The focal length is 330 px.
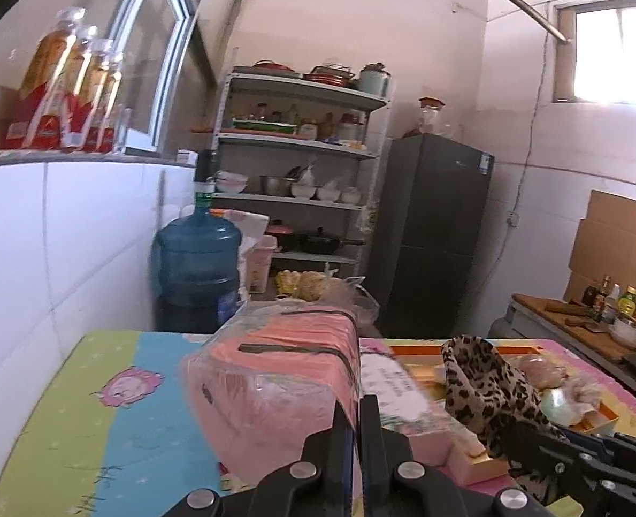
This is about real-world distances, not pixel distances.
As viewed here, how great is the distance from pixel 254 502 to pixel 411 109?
264.3 centimetres

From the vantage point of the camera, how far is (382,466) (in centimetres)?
7.1

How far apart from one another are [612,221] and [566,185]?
40.9 centimetres

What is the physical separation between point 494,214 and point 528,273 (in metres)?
0.538

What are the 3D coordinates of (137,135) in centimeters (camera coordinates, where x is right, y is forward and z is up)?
(-53.7, 82.5, 38.7)

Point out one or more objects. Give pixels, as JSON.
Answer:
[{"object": "clear plastic bag", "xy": [276, 374]}, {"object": "white tiled wall", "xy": [41, 266]}]

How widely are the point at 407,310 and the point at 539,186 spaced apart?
1210 mm

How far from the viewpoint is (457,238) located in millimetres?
1990

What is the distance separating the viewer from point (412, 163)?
1.905 metres

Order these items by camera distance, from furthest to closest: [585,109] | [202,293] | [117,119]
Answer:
1. [585,109]
2. [202,293]
3. [117,119]

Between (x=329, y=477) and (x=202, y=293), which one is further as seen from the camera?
(x=202, y=293)

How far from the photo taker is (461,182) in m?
1.882

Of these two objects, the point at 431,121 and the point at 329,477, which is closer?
the point at 329,477

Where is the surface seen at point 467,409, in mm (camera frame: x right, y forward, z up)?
(72, 134, -71)

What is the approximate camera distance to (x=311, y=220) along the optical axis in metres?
2.274

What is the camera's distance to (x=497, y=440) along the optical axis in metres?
0.127

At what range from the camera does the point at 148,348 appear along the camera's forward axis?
0.403m

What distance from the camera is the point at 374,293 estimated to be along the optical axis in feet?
7.372
